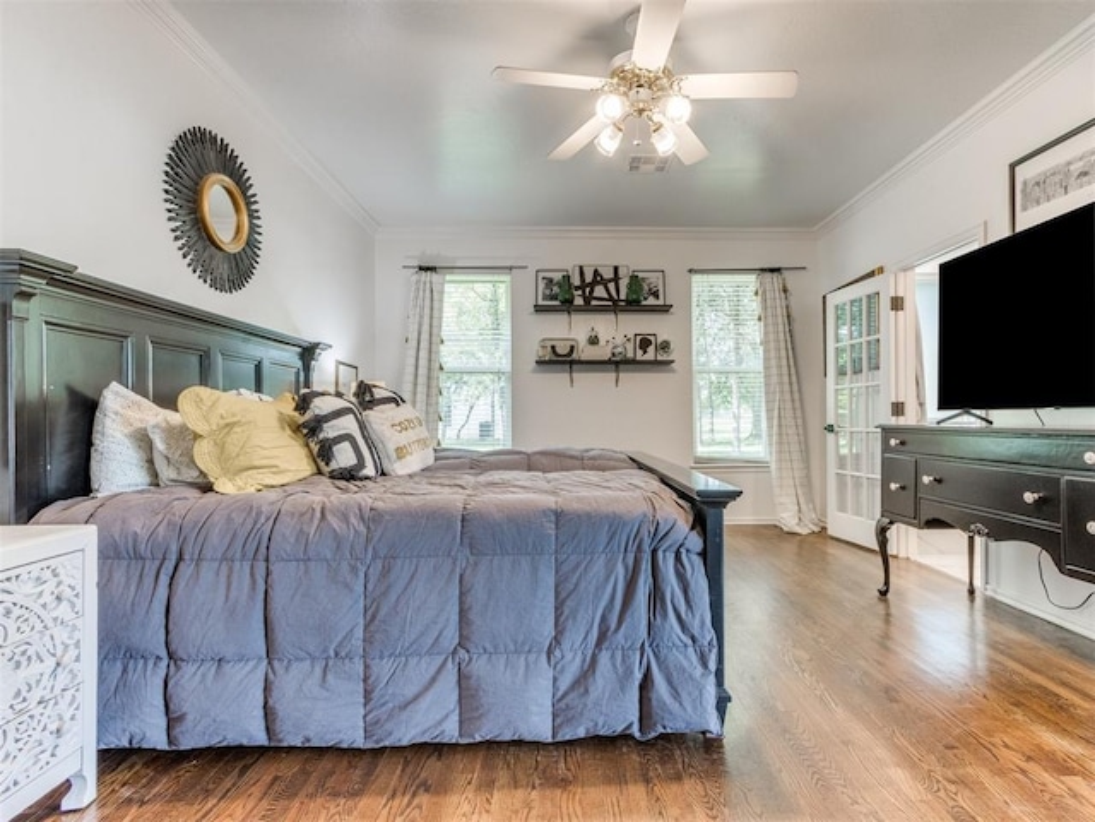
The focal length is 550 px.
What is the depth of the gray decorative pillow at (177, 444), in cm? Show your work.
Edges: (164, 412), (189, 486)
True size ≈ 24.5 cm
Apparent size = √((189 - 164)² + (486 - 412)²) = 78 px
Distance = focal length · true size / apparent size = 550 · 24.5 / 78 = 172.8 cm
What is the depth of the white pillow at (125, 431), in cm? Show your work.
Edges: (116, 381), (95, 496)
True size ≈ 35.7 cm
Apparent size = √((116 - 95)² + (496 - 381)²) = 117 px
Distance = focal length · true size / apparent size = 550 · 35.7 / 117 = 167.8 cm
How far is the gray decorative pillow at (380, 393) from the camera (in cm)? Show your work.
Edges: (353, 393), (407, 402)
True size ≈ 26.2 cm
Apparent size = √((407 - 353)² + (402 - 393)²) = 55 px
Distance = focal length · true size / apparent size = 550 · 26.2 / 55 = 262.0 cm
